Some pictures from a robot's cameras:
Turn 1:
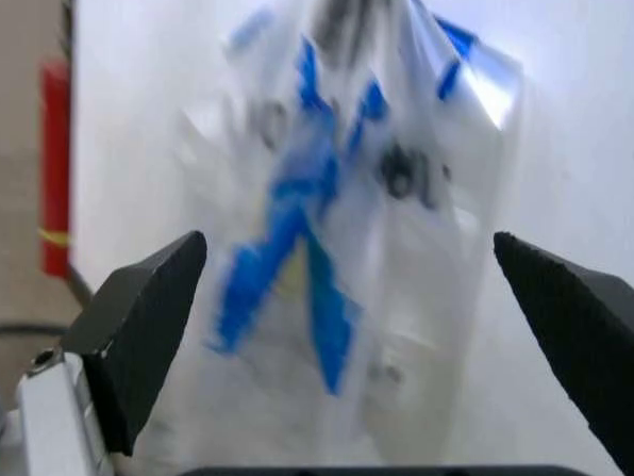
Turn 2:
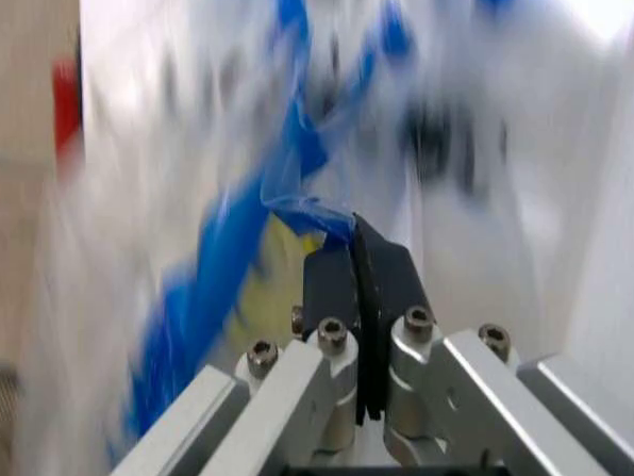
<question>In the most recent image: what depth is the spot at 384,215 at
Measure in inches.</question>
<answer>Roughly 7.8 in</answer>
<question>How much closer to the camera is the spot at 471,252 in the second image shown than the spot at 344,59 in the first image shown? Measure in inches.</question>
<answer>4.8 in</answer>
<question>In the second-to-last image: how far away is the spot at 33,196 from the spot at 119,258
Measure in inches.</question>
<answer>Roughly 38.1 in</answer>
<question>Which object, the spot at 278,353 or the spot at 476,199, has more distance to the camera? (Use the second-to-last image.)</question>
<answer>The spot at 278,353</answer>
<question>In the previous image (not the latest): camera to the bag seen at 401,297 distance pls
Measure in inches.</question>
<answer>Roughly 11.8 in</answer>
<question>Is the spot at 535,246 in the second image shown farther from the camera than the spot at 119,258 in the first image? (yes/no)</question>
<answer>No</answer>
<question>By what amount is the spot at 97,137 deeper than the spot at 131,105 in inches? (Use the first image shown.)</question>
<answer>Roughly 4.2 in</answer>
